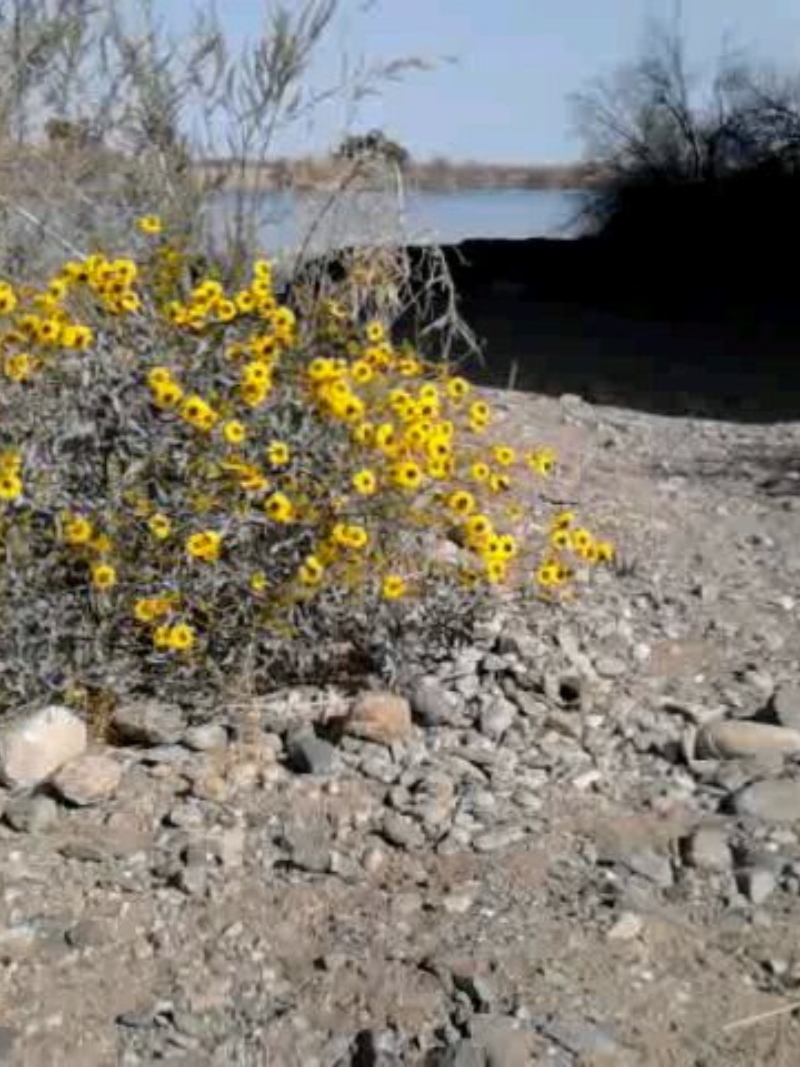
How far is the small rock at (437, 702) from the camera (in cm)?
422.7
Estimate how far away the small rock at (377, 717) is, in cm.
412.9
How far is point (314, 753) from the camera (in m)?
4.023
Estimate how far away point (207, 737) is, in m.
4.141
